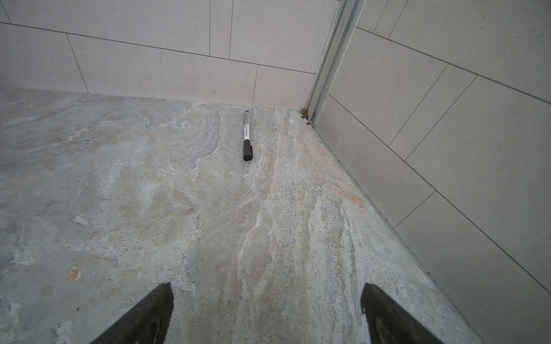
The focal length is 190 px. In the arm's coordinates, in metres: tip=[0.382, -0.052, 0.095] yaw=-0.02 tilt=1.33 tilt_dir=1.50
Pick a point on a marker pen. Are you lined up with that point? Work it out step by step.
Marker pen: pixel (247, 148)
Going straight down, the gripper lands at: (250, 333)
Gap right in the image ≈ -0.023 m
Gap up in the image ≈ 0.215 m
Image right, in the arm's axes = (cos(yaw), sin(yaw)) = (cos(-0.02), sin(-0.02)) = (1.000, -0.020)
Image up, in the arm's axes = (-sin(yaw), cos(yaw)) = (0.020, 1.000)
Move = gap right * image right + gap up * image up = -0.023 * (1.000, -0.020) + 0.215 * (0.020, 1.000) = (-0.019, 0.215) m
New position = tip + move = (0.382, -0.052) + (-0.019, 0.215) = (0.363, 0.163) m
Distance to move = sqrt((-0.019)^2 + 0.215^2) = 0.216 m
Lined up (within 0.02 m)? 0.216 >= 0.02, so no
